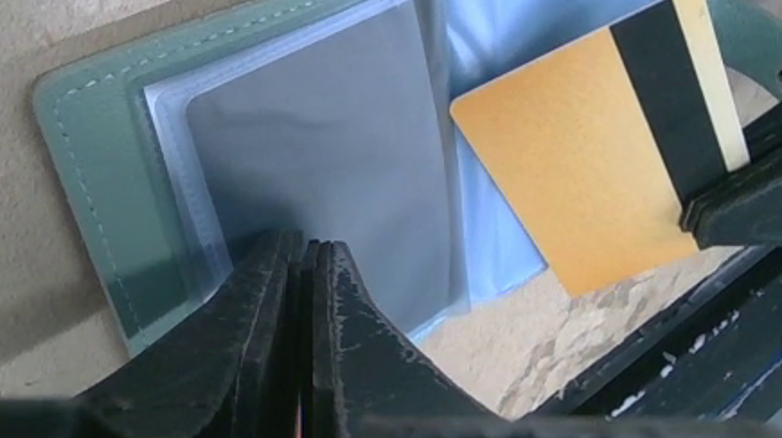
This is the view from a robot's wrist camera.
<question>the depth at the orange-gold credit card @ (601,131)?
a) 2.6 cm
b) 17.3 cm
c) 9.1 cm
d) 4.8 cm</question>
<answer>b</answer>
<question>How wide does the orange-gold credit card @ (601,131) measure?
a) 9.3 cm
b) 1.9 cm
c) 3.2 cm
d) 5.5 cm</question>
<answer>d</answer>
